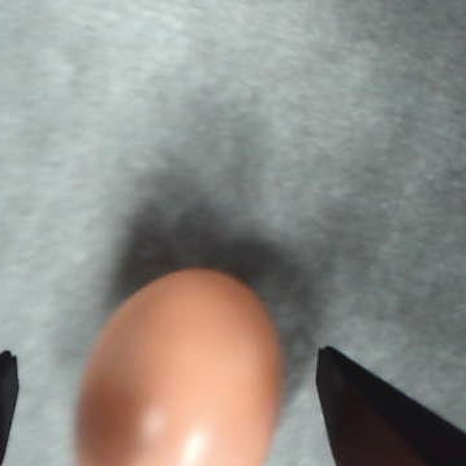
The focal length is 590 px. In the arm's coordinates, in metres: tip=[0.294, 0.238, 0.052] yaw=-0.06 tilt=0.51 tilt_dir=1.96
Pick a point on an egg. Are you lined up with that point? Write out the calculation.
Egg: at (182, 391)
Where the gripper would land: (170, 368)
Offset right in the picture ≈ 0.004 m
Offset up in the picture ≈ -0.003 m
Picture right, in the arm's axes = (cos(yaw), sin(yaw)) = (cos(-0.06), sin(-0.06)) = (0.998, -0.060)
Picture up, in the arm's axes = (-sin(yaw), cos(yaw)) = (0.060, 0.998)
Move = offset right · picture right + offset up · picture up = 0.004 · (0.998, -0.060) + (-0.003) · (0.060, 0.998) = (0.004, -0.003) m
New position = tip + move = (0.294, 0.238) + (0.004, -0.003) = (0.298, 0.235) m
Distance to move = √(0.004² + (-0.003)²) = 0.005 m
Lined up (within 0.02 m)? 0.005 < 0.02, so yes
